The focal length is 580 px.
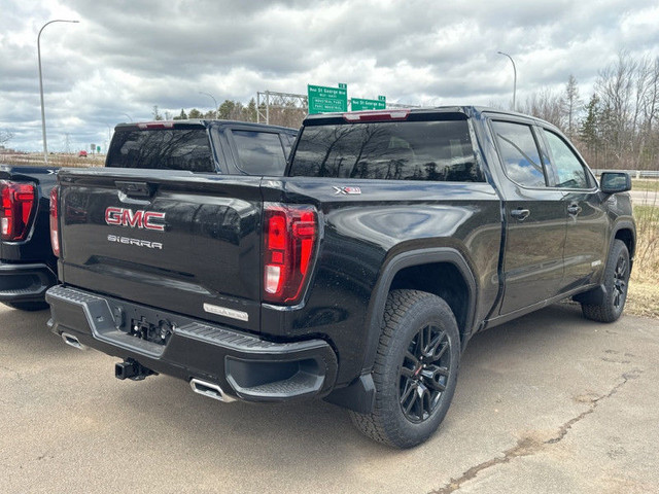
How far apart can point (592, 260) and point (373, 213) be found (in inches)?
118

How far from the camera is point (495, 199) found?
11.6ft

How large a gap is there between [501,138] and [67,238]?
9.27 ft

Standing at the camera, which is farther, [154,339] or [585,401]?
[585,401]

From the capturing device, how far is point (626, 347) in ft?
16.3

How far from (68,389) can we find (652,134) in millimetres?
54824

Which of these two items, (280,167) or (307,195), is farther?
(280,167)

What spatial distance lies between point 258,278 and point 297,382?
50 cm

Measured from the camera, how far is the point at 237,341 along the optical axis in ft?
8.04

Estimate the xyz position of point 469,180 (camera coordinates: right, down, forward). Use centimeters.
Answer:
(88, -42, 364)

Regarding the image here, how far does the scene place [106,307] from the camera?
3064 mm

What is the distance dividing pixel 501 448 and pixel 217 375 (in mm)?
1655

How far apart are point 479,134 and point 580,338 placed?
2.57 m

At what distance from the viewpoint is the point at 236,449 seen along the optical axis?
3102 millimetres

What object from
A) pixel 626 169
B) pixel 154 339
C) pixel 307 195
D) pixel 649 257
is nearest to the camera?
pixel 307 195

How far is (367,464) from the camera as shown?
2957mm

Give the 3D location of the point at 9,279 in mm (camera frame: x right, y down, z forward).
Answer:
(-2389, 242, 4305)

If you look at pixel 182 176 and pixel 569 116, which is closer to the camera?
pixel 182 176

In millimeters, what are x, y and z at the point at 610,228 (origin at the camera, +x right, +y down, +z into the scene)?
(2512, -161, 5156)

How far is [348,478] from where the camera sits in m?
2.83

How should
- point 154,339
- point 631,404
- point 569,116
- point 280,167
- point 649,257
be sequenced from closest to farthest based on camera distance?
point 154,339 < point 631,404 < point 280,167 < point 649,257 < point 569,116

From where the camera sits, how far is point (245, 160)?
18.0 feet

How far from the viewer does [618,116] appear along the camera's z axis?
52.8 m
